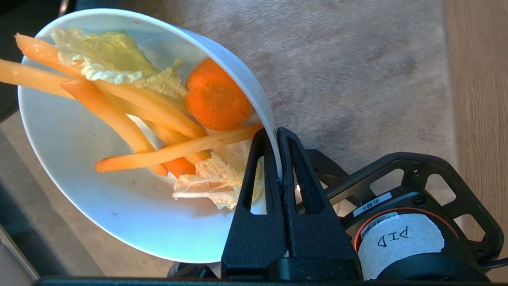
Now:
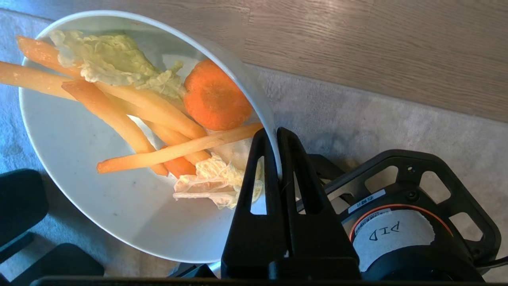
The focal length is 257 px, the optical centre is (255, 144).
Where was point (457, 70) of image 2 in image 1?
out of view
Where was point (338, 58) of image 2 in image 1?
[430, 56]
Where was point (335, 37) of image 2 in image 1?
[439, 34]
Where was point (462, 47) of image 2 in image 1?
out of view
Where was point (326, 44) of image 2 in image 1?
[427, 37]
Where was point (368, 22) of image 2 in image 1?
[479, 31]
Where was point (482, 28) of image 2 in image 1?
out of view
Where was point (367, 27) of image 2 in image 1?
[474, 37]
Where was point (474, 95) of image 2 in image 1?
out of view
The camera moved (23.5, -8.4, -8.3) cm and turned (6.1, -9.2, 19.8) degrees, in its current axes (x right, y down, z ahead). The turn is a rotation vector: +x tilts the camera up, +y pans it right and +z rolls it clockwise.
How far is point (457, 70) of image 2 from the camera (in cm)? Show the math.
Match in image 1: out of view, so can't triangulate
Estimated depth ~ 65.5 cm
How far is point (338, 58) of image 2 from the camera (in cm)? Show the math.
Match in image 1: (430, 56)
Lens distortion: small
Corrected for the turn = (430, 56) rotated by (-6.1, 9.2, -19.8) degrees = (446, 12)
Shift in x = 446 - 338 = 108 px
Pixels from centre = 446 - 255 = 191 px
Depth = (focal length * move right - pixels from centre * move ahead) / shift = (257 * 23.5 - 191 * (-8.3)) / 108 = (6039.5 - (-1585.3)) / 108 = 7624.8 / 108 = 70.6 cm
